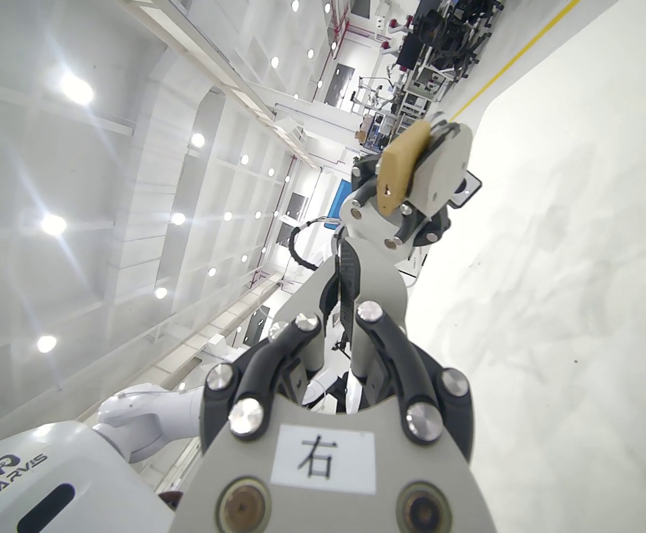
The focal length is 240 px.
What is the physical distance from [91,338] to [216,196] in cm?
288.7

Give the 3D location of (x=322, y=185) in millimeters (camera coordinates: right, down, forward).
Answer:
(-72, -1745, 6230)

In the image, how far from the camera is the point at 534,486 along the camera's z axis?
0.551ft

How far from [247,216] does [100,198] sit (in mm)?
3166

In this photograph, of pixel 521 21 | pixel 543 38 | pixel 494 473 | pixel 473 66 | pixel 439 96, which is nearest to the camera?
pixel 494 473

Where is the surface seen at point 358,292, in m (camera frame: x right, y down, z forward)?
(0.014, 0.016, 0.100)

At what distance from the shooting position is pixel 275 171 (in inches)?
241.84

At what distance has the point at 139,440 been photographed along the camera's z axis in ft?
1.361

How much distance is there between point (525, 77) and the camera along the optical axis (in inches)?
15.15

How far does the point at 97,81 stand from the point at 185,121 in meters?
1.098

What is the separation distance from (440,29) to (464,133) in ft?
15.874

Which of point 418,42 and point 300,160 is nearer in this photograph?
point 418,42

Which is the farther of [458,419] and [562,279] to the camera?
[562,279]

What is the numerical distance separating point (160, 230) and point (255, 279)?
10.683ft

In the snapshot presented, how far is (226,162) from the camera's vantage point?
4.382 m

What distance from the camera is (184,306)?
4.648 metres

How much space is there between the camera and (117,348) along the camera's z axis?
3.465m

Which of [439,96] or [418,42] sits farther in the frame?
[439,96]

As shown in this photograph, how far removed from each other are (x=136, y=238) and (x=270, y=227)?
3.521m

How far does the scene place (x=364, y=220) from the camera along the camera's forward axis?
8.04 inches

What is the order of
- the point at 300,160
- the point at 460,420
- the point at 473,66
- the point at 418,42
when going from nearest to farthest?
1. the point at 460,420
2. the point at 473,66
3. the point at 418,42
4. the point at 300,160

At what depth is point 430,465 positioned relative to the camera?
0.160 ft

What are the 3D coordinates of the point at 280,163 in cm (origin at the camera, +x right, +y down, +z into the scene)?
(-115.2, -232.1, 621.2)
